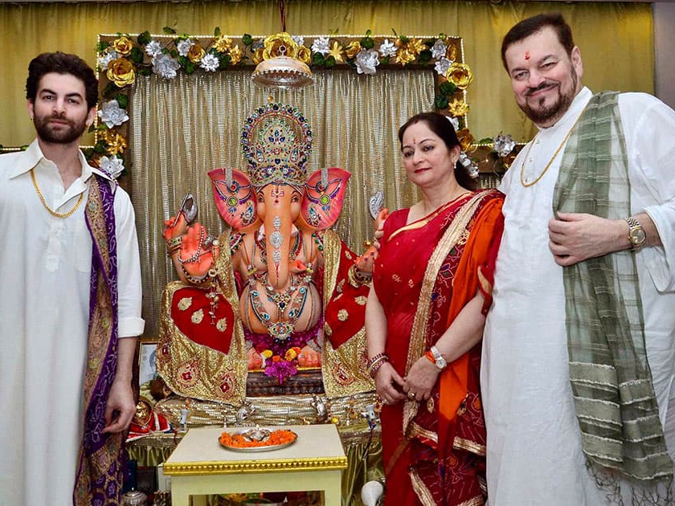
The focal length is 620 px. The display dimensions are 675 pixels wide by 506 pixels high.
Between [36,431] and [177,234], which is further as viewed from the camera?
[177,234]

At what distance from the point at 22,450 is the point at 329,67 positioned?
3298 millimetres

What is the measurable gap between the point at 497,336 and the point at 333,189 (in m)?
2.38

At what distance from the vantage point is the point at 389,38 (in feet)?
14.4

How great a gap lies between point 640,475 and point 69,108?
2.06 metres

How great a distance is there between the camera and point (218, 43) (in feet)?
13.9

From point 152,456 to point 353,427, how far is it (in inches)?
45.8

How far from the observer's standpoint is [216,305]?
389 centimetres

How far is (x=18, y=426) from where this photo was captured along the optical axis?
1973 millimetres

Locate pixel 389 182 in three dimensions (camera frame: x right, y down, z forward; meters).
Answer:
(0.38, -0.52, 4.59)

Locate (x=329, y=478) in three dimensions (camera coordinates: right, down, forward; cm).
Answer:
(-3, 89, 243)

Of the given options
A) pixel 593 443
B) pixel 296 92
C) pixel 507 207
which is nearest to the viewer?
pixel 593 443

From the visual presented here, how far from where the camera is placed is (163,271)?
448 cm

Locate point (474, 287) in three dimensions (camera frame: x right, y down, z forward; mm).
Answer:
(483, 123, 2189)

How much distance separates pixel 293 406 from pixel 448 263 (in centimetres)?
179

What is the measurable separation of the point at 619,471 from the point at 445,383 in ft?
2.18

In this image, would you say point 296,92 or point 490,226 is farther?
point 296,92

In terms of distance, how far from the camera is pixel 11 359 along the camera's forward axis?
1.97m

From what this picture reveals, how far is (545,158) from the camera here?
191cm

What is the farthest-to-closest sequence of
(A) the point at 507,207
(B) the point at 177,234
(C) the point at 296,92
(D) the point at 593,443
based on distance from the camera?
(C) the point at 296,92, (B) the point at 177,234, (A) the point at 507,207, (D) the point at 593,443

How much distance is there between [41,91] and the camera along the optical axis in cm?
207

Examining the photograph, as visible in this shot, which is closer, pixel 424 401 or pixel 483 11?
pixel 424 401

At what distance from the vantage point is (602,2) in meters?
5.08
